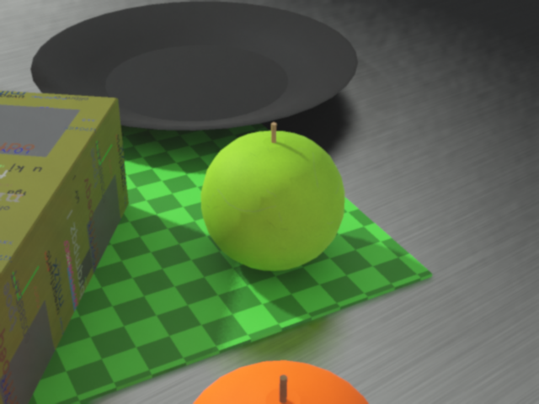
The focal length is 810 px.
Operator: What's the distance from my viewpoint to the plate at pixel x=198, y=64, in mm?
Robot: 645
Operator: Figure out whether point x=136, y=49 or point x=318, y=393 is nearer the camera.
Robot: point x=318, y=393
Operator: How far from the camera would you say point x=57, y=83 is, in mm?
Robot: 580
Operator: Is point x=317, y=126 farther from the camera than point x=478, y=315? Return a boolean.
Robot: true
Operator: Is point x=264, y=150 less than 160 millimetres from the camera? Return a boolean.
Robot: false
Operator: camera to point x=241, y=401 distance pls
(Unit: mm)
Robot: 260
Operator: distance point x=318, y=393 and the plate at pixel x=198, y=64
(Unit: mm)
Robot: 426
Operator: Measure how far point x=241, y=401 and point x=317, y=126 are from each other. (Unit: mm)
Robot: 335
